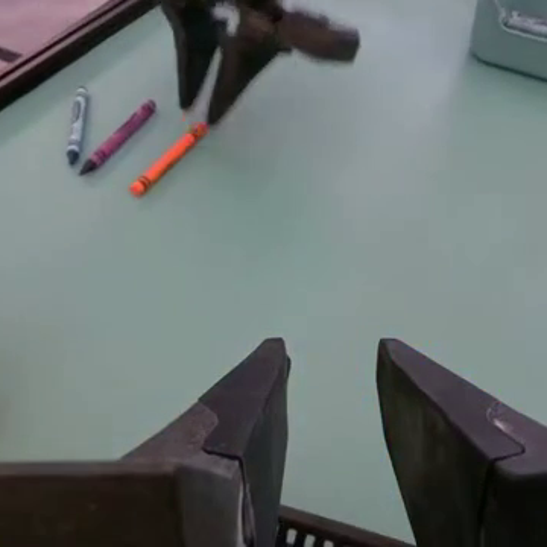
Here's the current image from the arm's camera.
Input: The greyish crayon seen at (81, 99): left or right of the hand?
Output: Going by the photo, left.
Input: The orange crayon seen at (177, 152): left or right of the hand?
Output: Going by the photo, left.
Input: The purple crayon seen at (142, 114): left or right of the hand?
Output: Going by the photo, left.
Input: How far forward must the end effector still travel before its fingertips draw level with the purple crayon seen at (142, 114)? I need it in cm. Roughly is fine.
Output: About 28 centimetres.
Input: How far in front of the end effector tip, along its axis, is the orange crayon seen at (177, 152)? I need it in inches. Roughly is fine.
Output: It's 10 inches.
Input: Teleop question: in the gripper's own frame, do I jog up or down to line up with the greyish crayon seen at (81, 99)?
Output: Move up.
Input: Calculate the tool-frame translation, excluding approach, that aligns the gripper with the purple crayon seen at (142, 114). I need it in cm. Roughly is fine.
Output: It's 12 centimetres left and 5 centimetres up.
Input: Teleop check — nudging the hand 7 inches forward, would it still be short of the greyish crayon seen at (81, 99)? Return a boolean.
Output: true
